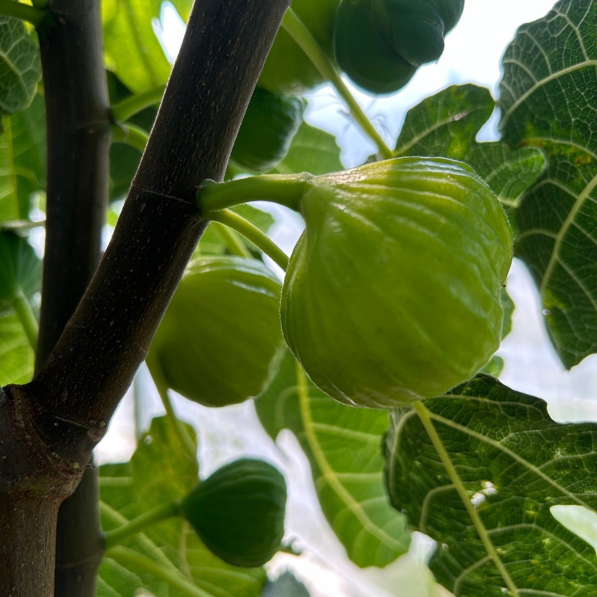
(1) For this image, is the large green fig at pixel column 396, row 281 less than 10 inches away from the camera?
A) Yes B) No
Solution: A
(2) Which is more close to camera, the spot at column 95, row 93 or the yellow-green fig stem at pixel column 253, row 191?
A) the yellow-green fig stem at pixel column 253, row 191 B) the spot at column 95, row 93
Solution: A
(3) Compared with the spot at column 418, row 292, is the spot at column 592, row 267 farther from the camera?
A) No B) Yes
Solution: B
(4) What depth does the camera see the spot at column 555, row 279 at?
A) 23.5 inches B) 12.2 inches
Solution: B
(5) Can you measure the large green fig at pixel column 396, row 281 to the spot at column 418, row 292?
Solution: 0.2 inches.
